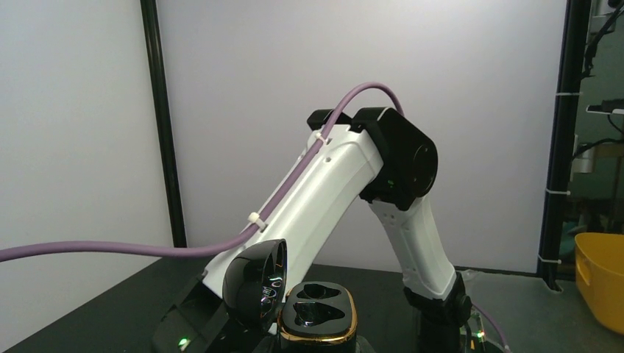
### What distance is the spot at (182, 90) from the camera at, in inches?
36.4

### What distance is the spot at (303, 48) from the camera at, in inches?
31.3

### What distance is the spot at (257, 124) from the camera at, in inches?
34.5

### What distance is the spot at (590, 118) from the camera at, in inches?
24.8

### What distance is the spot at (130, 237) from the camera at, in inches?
33.7

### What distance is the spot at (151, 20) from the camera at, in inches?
35.0

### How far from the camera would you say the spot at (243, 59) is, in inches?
33.4

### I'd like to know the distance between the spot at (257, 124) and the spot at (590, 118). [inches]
29.5

